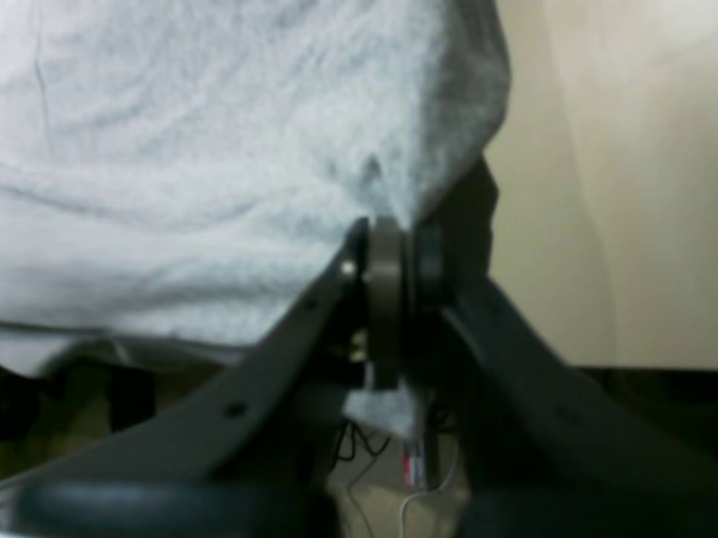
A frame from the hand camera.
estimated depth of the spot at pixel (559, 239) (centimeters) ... 16.7
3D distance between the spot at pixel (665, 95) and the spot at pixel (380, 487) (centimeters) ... 109.4
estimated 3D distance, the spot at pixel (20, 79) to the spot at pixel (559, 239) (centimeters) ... 39.6
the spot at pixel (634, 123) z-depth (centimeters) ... 15.2
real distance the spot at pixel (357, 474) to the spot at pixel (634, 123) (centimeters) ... 109.8
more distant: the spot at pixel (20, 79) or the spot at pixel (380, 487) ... spot at pixel (380, 487)
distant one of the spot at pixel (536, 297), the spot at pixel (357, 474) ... spot at pixel (357, 474)
